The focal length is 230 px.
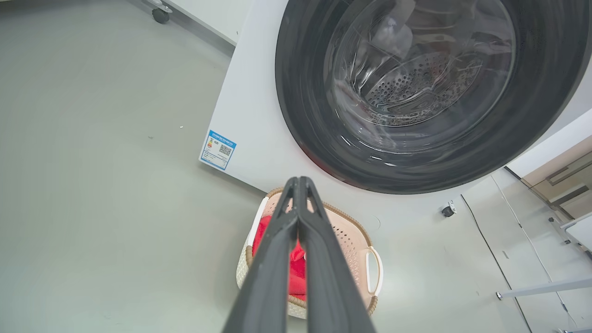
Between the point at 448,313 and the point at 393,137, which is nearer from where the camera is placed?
the point at 393,137

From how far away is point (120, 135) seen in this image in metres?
0.559

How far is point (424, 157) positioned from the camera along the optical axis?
491 millimetres

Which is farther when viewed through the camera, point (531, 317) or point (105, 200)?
point (531, 317)

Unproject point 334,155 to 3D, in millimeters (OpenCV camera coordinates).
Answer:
(83, -49, 496)

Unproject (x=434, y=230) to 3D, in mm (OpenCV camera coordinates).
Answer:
(685, 259, 1106)

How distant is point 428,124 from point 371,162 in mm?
146

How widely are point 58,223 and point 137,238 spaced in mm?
134

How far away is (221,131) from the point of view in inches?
21.55

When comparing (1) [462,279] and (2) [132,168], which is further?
(1) [462,279]

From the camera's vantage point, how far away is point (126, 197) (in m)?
0.479

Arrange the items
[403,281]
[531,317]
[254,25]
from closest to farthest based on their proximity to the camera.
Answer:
[254,25], [403,281], [531,317]

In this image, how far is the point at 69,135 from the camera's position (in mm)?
494

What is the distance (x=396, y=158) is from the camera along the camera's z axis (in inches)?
19.62

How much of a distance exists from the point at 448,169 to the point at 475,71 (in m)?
0.198

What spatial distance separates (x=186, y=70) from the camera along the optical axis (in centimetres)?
86.9

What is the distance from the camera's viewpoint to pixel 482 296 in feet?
3.213

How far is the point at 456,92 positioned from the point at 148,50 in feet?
3.313

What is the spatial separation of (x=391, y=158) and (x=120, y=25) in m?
1.102

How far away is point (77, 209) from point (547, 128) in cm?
89.4

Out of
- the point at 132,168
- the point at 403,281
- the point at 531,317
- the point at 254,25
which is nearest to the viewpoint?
the point at 254,25

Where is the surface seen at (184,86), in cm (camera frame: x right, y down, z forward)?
(-40.8, -33.2, 80.5)

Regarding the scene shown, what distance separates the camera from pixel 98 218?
1.404 ft
